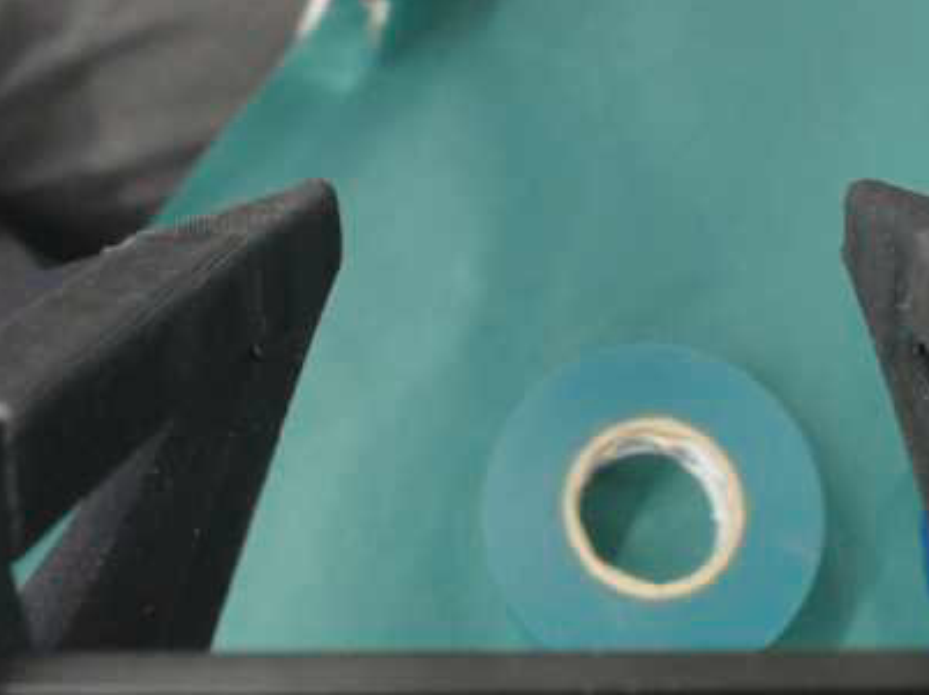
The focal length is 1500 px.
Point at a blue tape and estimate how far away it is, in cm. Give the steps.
Position in the image: (608, 389)
Edge pixels: (484, 497), (821, 497)
Apparent size = 821 - 484 = 337 px
Actual size: about 6.9 cm
Distance from the camera = focal length * actual size / apparent size = 1500 * 6.9 / 337 = 30.7 cm
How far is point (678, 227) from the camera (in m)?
0.35
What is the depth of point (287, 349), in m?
0.14
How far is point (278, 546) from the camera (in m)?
0.31
